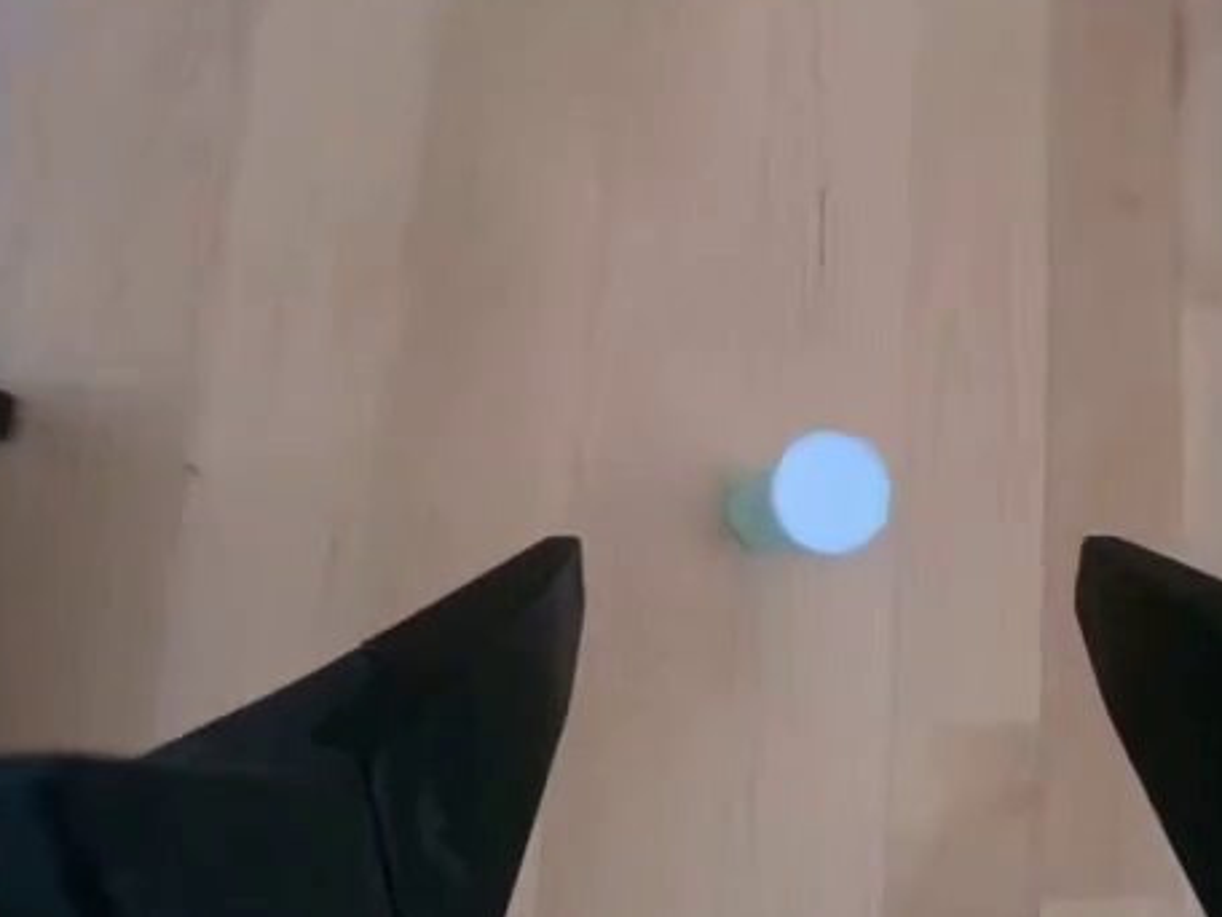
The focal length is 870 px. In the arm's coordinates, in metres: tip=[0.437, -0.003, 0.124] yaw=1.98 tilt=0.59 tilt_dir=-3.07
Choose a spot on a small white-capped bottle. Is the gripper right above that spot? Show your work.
Small white-capped bottle: at (813, 497)
Spot straight below the gripper: (674, 611)
Gap right in the image ~ 0.020 m
Gap up in the image ~ 0.023 m
Image right, in the arm's axes = (cos(yaw), sin(yaw)) = (cos(1.98), sin(1.98)) = (-0.398, 0.917)
Image up, in the arm's axes = (-sin(yaw), cos(yaw)) = (-0.917, -0.398)
Move = gap right * image right + gap up * image up = 0.020 * (-0.398, 0.917) + 0.023 * (-0.917, -0.398) = (-0.029, 0.009) m
Target = tip + move = (0.437, -0.003) + (-0.029, 0.009) = (0.408, 0.006) m
Length of the move = sqrt((-0.029)**2 + 0.009**2) = 0.030 m
Lined up (within 0.02 m)? 0.030 >= 0.02, so no
